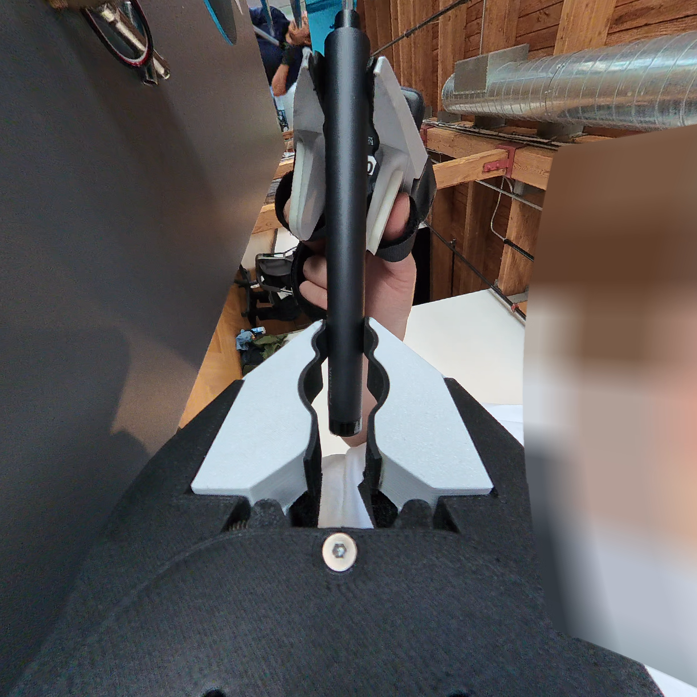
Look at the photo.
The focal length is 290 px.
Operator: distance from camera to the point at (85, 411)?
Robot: 0.077m
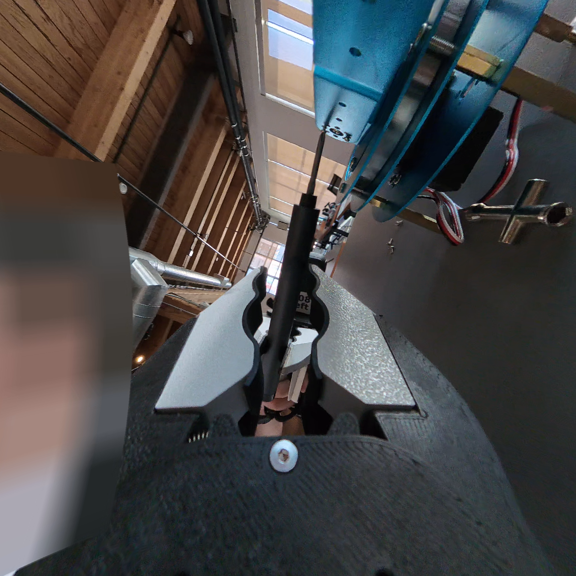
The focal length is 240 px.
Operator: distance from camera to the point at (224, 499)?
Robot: 0.044m
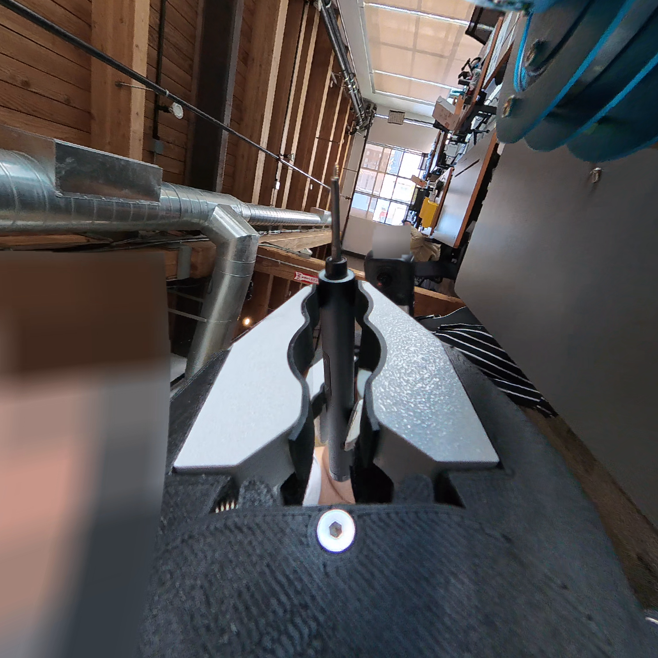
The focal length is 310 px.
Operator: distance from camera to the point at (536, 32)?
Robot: 0.092m
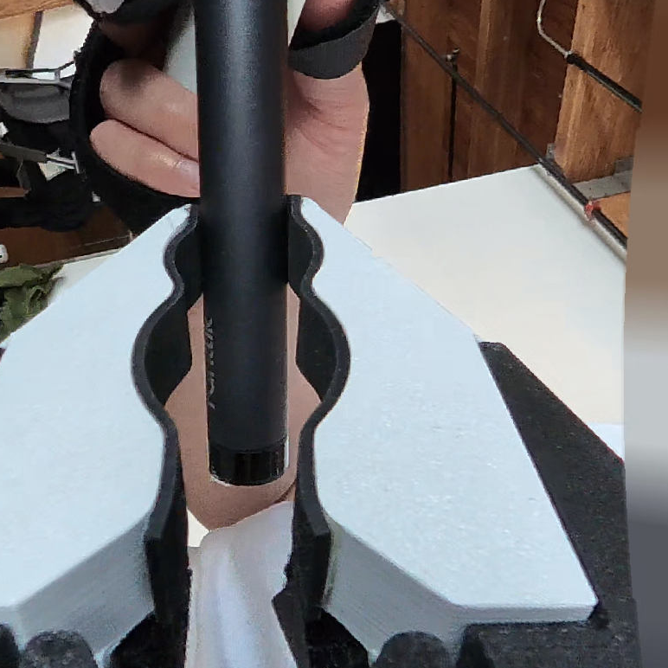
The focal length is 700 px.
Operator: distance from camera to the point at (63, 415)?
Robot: 0.082m
